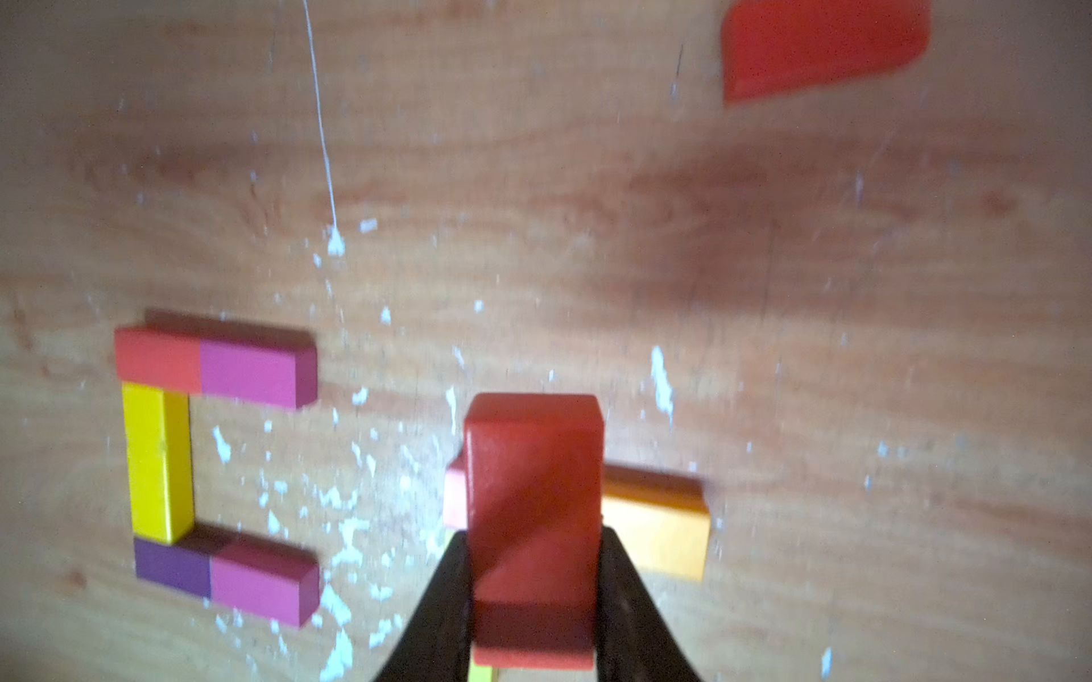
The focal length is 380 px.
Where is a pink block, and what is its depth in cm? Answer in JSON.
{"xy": [263, 574], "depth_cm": 21.9}
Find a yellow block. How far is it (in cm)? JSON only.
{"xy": [157, 410], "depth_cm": 22.3}
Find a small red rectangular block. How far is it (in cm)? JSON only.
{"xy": [532, 434], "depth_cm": 7.9}
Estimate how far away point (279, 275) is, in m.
0.213
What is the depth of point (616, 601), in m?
0.072
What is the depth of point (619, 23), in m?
0.165
